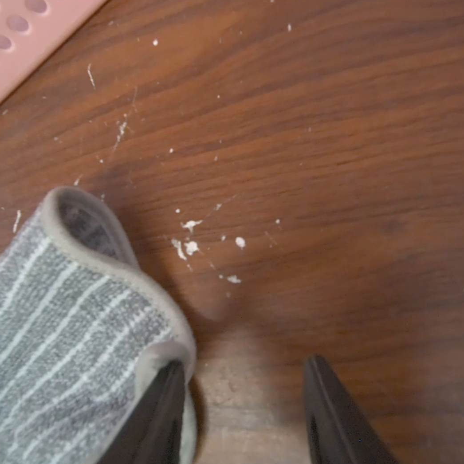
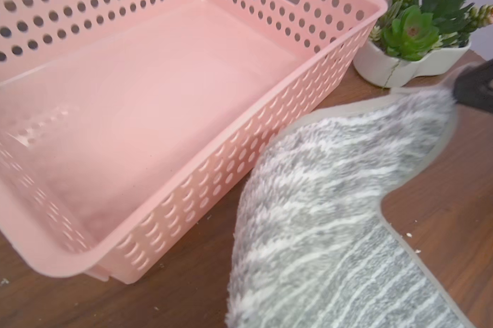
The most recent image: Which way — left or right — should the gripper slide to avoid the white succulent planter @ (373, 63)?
Left
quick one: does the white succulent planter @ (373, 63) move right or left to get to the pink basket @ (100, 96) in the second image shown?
Left
